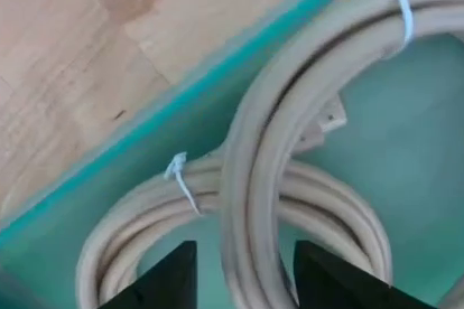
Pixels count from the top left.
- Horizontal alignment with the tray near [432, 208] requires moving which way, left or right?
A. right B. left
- A.
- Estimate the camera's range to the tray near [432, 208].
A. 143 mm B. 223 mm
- A.
